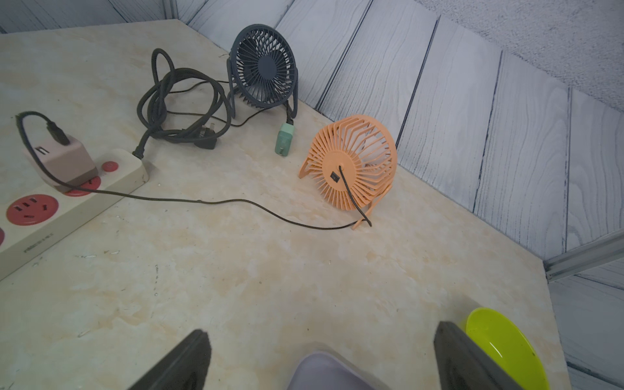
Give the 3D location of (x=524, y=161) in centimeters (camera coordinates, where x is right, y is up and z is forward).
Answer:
(42.2, 8.6, 42.9)

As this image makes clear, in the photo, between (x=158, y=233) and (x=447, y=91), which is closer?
(x=158, y=233)

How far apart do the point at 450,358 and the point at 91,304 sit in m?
0.307

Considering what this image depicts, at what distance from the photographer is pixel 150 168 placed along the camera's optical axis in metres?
0.320

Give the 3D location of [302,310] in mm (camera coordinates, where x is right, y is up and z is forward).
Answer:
(-9, -119, 274)

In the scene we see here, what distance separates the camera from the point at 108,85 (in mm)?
385

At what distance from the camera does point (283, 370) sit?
235 mm

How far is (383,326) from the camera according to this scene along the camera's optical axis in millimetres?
293

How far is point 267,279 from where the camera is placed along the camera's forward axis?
283 mm

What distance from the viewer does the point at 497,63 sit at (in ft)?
1.228

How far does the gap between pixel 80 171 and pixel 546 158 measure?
0.719m

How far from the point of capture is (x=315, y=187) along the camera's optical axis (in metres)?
0.397

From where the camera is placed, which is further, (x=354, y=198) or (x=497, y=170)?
(x=497, y=170)

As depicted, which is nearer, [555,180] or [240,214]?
[240,214]

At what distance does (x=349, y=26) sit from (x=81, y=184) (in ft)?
1.661

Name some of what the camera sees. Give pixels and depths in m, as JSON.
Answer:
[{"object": "pink adapter", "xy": [61, 158], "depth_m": 0.219}, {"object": "orange desk fan", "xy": [354, 162], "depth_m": 0.318}]

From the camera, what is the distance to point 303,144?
45.5 centimetres

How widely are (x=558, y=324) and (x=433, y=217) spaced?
1.008 feet
